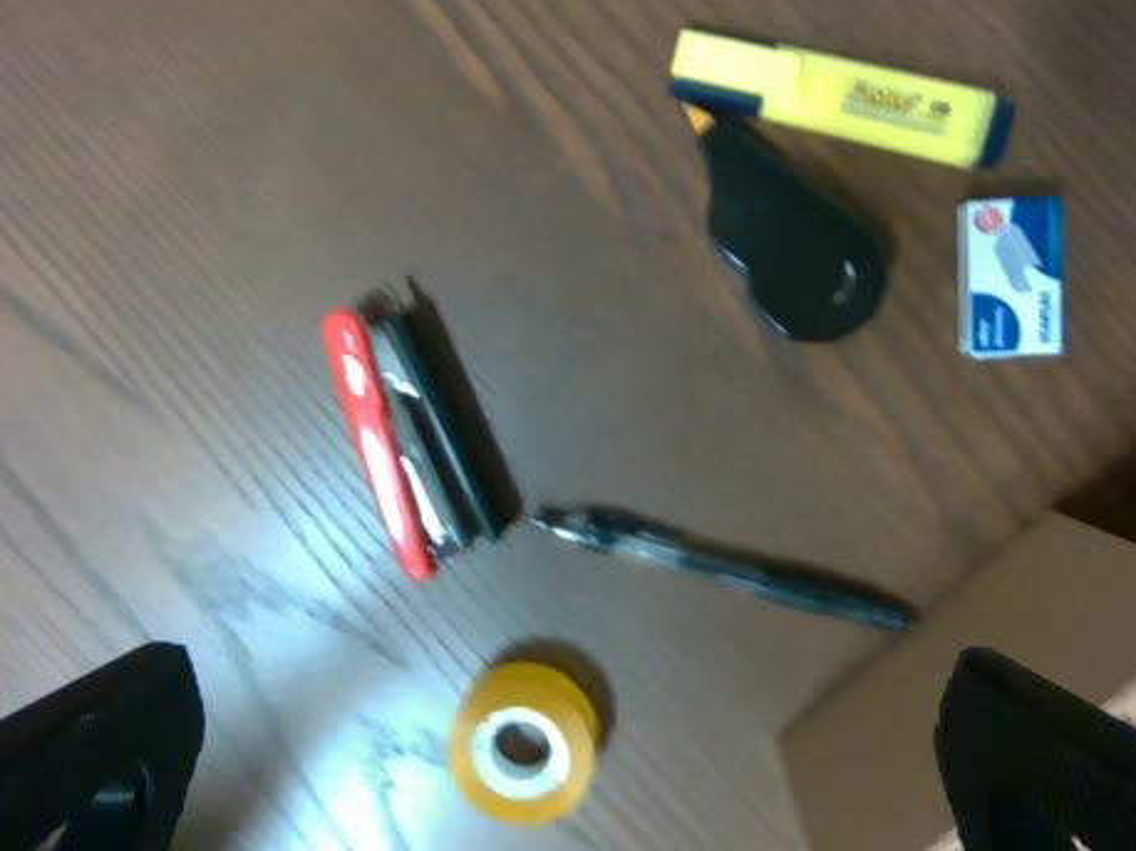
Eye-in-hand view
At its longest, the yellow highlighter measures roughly 11.6 cm.
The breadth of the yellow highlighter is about 2.5 cm.
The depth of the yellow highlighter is 26.9 cm.
